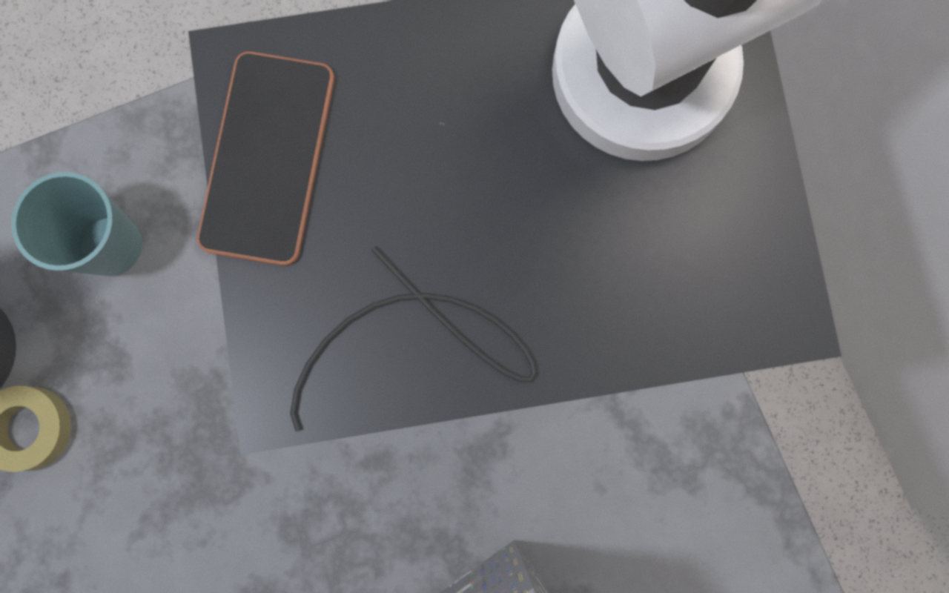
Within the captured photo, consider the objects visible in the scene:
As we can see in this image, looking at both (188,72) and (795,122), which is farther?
(188,72)

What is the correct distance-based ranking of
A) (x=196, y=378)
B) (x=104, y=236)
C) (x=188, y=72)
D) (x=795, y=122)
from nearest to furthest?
(x=104, y=236), (x=196, y=378), (x=795, y=122), (x=188, y=72)

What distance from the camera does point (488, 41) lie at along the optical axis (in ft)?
2.329

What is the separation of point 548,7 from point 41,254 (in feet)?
1.350

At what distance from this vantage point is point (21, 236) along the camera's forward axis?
606 millimetres

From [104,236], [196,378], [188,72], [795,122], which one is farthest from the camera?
[188,72]

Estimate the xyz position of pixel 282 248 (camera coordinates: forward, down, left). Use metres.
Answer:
(0.678, -0.035, 0.142)

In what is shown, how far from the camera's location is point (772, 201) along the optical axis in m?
0.693

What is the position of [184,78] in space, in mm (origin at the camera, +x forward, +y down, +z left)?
(1411, -335, 446)

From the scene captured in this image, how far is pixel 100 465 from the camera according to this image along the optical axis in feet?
2.176

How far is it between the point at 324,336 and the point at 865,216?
2.450ft

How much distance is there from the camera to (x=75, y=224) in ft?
2.191

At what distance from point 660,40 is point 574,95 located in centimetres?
16.6

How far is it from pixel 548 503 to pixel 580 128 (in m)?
0.276

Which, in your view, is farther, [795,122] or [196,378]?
[795,122]

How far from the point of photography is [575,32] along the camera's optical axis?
0.674 meters

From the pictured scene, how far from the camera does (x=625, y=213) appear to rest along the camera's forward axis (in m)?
0.691

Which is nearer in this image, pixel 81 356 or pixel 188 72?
pixel 81 356

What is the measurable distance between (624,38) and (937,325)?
0.711 metres

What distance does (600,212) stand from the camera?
27.21 inches

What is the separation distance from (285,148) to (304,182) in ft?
0.099

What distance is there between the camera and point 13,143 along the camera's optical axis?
1395 mm

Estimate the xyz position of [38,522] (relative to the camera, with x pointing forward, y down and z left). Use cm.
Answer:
(65.8, 16.2, 31.2)
